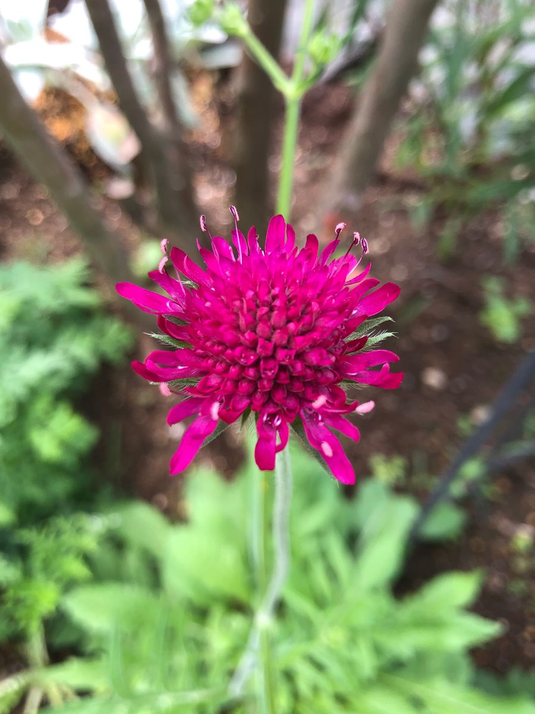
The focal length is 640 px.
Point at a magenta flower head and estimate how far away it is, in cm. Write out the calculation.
Position in the image: (267, 341)
Endpoints: (119, 294), (402, 375)
Size in pixels = sqrt((402 - 119)^2 + (375 - 294)^2) = 294 px
Physical size: about 3.5 cm
Depth = focal length * physical size / size in pixels = 640 * 3.5 / 294 = 7.6 cm
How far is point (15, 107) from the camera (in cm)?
11.1
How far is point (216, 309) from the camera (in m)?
0.076
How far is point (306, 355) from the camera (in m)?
0.075
